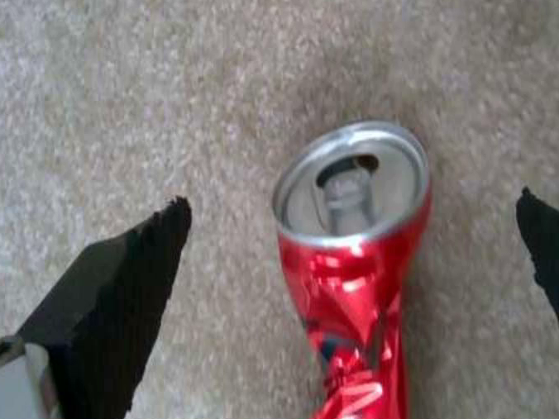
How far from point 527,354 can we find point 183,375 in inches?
6.67

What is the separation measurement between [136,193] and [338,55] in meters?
0.110

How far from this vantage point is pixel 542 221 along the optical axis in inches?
4.03

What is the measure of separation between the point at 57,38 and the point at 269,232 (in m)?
0.118

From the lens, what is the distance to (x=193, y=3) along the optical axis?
0.566 feet

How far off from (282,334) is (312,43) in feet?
0.337

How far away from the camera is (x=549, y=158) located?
0.464 feet

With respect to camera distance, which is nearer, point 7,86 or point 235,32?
point 235,32

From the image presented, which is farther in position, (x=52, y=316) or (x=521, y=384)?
(x=521, y=384)

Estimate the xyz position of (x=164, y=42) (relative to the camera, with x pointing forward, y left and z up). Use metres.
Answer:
(0.181, 0.048, 0.054)

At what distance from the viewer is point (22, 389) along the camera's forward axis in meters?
0.069

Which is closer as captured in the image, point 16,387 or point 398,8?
point 16,387

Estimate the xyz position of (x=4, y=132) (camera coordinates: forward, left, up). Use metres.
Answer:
(0.221, 0.138, 0.029)

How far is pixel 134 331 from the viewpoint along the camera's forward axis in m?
0.095

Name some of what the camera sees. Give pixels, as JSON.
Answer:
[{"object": "crushed red can", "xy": [351, 288]}]

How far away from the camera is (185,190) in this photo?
195 mm

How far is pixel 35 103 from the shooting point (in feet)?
0.690

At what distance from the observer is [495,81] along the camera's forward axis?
0.142 m
